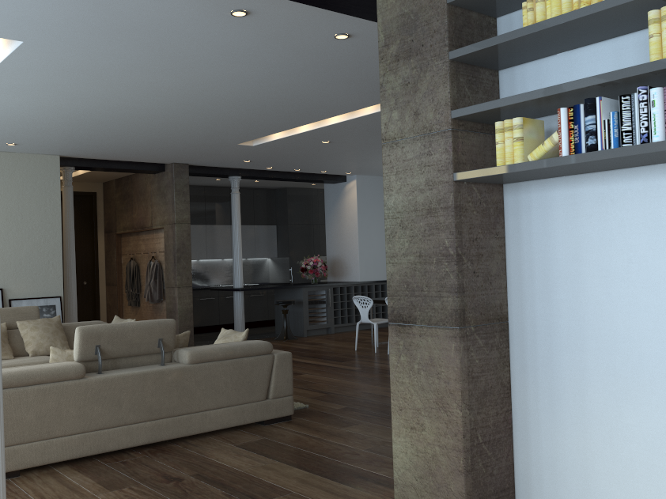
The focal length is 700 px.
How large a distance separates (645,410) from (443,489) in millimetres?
1070

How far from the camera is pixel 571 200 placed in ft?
11.5

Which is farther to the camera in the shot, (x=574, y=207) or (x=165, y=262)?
(x=165, y=262)

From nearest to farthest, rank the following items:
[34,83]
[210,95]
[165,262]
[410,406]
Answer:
[410,406]
[34,83]
[210,95]
[165,262]

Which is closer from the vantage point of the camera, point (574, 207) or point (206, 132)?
point (574, 207)

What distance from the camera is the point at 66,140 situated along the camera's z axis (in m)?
8.79

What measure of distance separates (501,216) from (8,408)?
3363mm

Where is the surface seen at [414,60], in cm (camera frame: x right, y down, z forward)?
(43, -100, 373)

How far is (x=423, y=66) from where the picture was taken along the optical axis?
369 centimetres

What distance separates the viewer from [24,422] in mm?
4616

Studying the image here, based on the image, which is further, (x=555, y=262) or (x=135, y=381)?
(x=135, y=381)

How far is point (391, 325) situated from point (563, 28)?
5.72 feet

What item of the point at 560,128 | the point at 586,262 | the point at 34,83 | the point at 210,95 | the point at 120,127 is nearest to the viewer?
the point at 560,128

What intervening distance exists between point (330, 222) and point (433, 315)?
10539mm

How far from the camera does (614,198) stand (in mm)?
3322

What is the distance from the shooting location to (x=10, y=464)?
4.55 metres

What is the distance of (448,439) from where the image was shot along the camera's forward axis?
3.60m

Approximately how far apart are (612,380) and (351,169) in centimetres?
965

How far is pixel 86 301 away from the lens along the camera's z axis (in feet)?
43.0

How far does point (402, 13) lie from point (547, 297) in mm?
1696

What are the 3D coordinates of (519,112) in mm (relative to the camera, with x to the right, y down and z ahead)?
(915, -673, 3473)

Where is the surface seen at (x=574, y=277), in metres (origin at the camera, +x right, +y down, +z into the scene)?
(1.19, 0.14, 3.49)

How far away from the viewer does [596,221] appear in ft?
11.1
